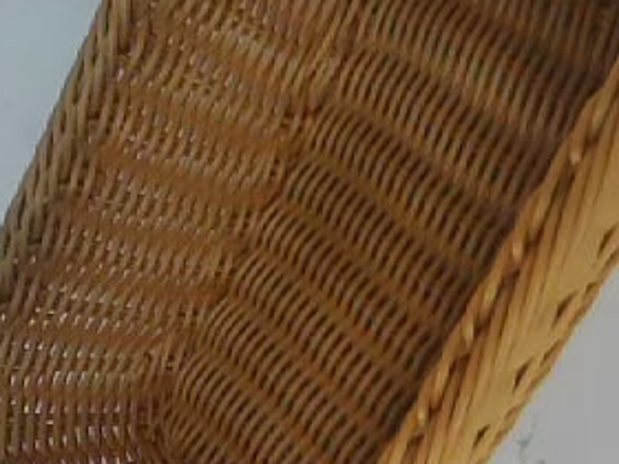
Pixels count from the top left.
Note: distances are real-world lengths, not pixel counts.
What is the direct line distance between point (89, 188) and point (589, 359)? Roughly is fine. approx. 17cm
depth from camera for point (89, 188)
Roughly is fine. approx. 38cm
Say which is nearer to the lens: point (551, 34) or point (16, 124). point (551, 34)
